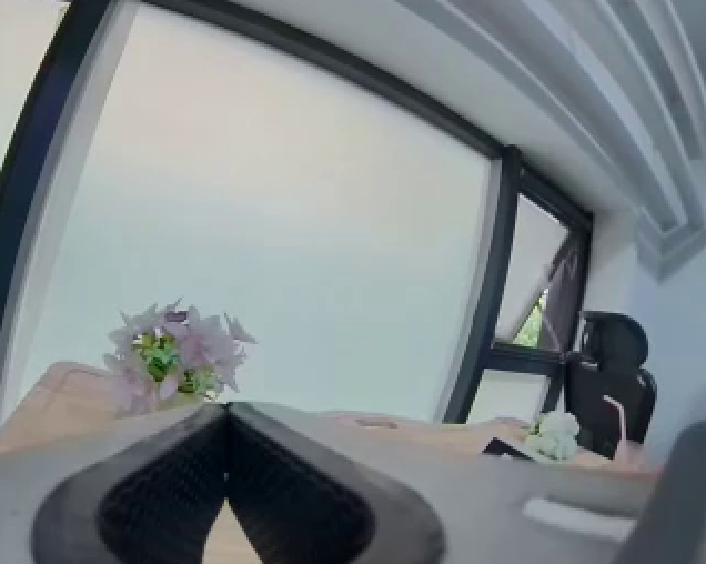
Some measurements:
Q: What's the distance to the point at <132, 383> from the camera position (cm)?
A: About 35 centimeters
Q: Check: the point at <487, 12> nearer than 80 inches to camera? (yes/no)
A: Yes
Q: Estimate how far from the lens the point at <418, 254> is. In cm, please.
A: About 131 centimeters
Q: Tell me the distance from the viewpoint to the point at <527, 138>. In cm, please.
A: About 135 centimeters
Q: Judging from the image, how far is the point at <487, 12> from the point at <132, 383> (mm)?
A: About 1409 millimeters
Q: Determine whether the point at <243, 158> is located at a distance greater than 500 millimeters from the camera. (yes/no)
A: Yes
